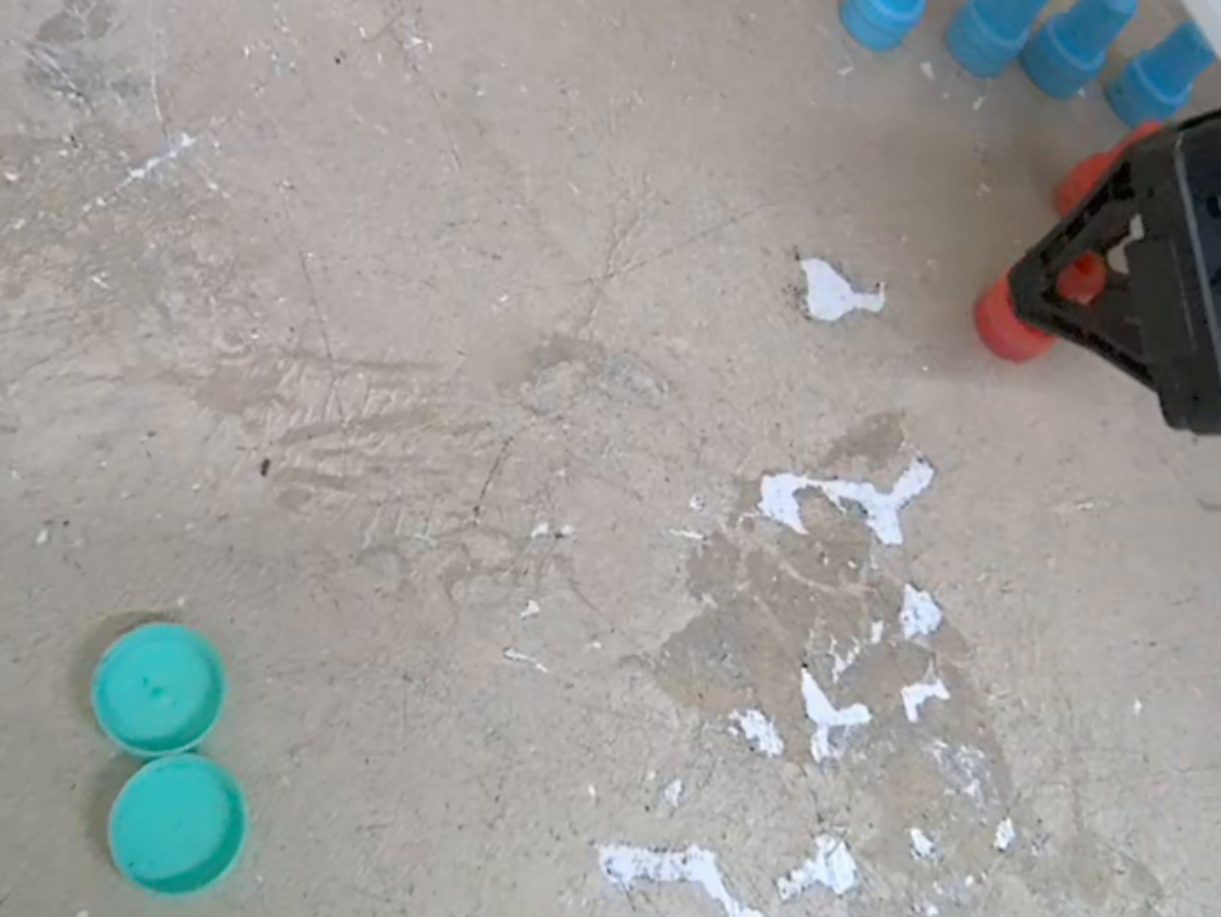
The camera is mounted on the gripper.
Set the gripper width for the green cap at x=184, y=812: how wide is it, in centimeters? 2.6
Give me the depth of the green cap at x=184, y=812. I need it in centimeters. 24.0
